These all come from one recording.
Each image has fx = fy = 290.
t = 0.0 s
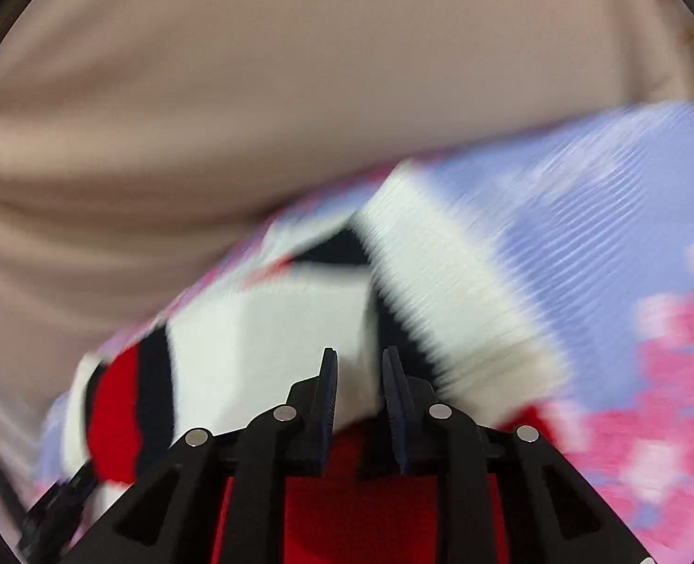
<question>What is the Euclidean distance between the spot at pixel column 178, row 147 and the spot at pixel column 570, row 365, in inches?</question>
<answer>I get 10.7 in.</answer>
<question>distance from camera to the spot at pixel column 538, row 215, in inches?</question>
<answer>It's 6.4 in away.</answer>
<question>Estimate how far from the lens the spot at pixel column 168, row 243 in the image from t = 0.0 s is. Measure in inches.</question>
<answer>Estimated at 10.3 in.</answer>
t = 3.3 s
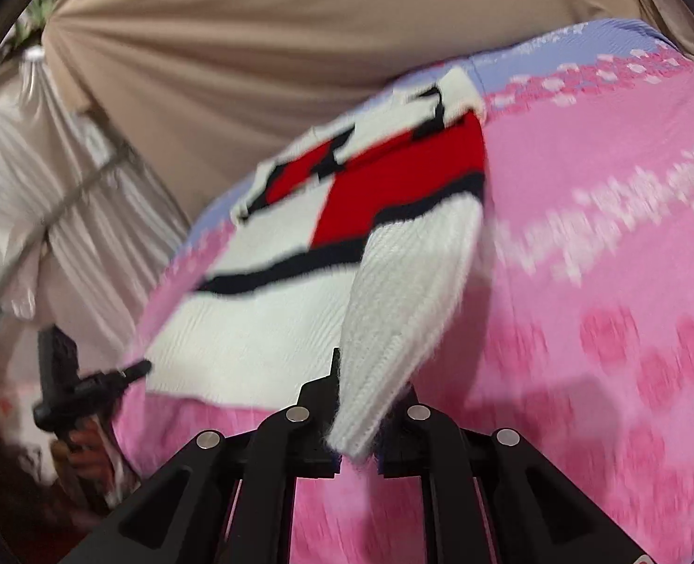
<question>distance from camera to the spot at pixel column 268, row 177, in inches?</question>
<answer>I'd say 21.7 in.</answer>
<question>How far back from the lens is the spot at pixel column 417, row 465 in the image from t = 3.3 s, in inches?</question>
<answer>Its depth is about 2.5 in.</answer>
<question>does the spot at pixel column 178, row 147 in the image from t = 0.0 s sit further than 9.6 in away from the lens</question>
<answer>no</answer>
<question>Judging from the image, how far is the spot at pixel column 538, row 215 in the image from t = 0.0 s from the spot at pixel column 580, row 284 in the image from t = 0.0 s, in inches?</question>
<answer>Somewhere around 2.3 in.</answer>
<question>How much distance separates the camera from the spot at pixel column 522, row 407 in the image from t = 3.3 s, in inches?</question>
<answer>4.8 in, roughly.</answer>
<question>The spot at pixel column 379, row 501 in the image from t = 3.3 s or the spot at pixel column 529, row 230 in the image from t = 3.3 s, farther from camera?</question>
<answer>Looks like the spot at pixel column 529, row 230 in the image from t = 3.3 s.</answer>
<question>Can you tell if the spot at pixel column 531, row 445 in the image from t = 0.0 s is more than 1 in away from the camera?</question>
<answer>yes</answer>
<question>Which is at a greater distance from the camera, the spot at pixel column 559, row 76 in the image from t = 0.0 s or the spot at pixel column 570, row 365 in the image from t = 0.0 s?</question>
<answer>the spot at pixel column 559, row 76 in the image from t = 0.0 s</answer>
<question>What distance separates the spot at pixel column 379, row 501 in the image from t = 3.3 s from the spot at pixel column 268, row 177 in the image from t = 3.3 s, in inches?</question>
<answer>~22.4 in</answer>
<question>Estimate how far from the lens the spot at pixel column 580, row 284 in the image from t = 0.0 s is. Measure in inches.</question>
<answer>Depth: 4.9 in.</answer>
